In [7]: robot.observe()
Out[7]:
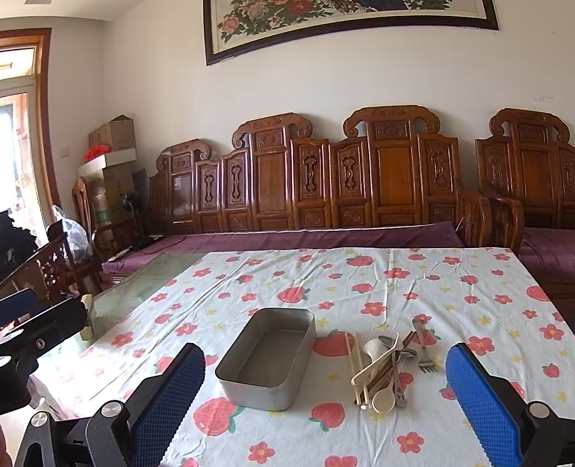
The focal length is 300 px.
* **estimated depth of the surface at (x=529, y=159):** 1.2 meters
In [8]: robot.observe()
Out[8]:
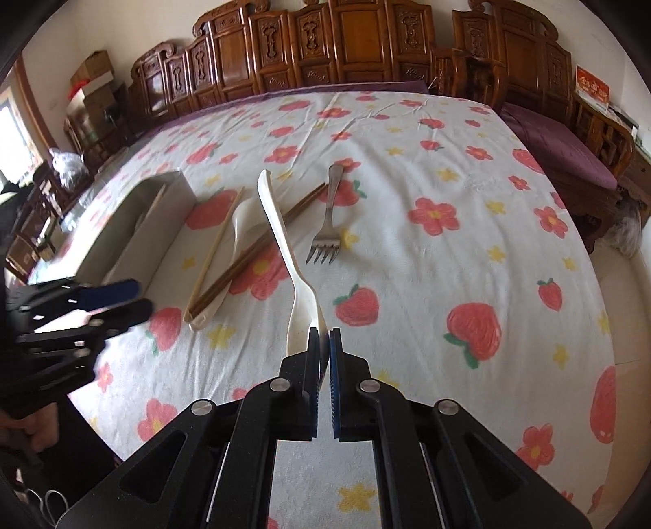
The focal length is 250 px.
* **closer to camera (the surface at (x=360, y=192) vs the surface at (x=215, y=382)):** the surface at (x=215, y=382)
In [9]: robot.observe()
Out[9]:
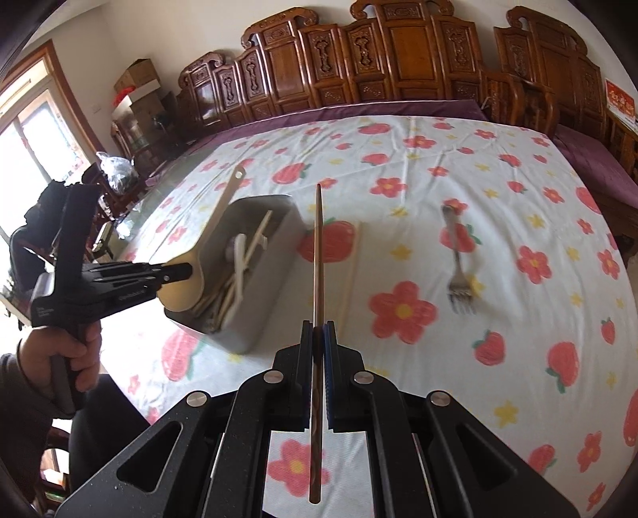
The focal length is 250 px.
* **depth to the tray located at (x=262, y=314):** 0.3 meters
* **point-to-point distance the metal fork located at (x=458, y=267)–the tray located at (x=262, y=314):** 0.2 meters
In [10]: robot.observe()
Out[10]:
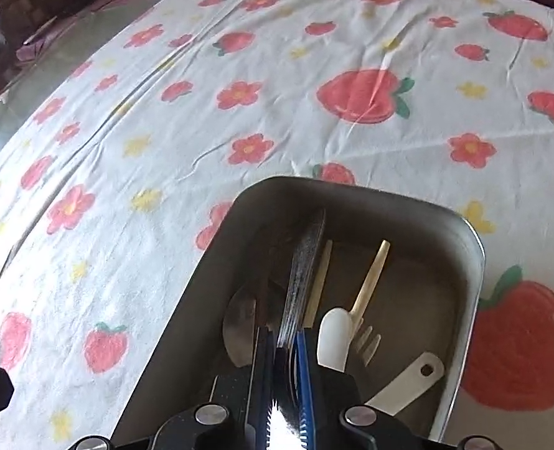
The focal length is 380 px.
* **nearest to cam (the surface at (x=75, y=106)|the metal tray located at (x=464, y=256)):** the metal tray located at (x=464, y=256)
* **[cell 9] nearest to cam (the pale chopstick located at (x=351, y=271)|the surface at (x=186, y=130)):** the pale chopstick located at (x=351, y=271)
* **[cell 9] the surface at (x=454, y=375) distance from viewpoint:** 0.2 meters
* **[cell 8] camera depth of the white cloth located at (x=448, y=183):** 0.3 meters
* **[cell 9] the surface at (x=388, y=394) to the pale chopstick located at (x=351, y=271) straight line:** 0.2 meters
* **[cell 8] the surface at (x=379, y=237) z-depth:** 0.2 meters
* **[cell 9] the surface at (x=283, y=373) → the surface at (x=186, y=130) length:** 2.2 meters
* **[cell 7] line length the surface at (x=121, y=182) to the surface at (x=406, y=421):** 2.3 meters
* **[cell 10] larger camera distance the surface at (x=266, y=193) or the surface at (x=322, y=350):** the surface at (x=266, y=193)
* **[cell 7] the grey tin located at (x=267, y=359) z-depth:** 0.5 meters
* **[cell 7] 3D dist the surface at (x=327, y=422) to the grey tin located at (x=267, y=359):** 0.2 meters
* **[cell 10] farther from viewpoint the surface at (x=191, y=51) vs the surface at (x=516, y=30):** the surface at (x=191, y=51)
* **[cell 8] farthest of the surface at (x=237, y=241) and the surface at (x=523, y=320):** the surface at (x=237, y=241)
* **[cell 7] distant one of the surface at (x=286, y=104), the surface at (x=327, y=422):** the surface at (x=286, y=104)
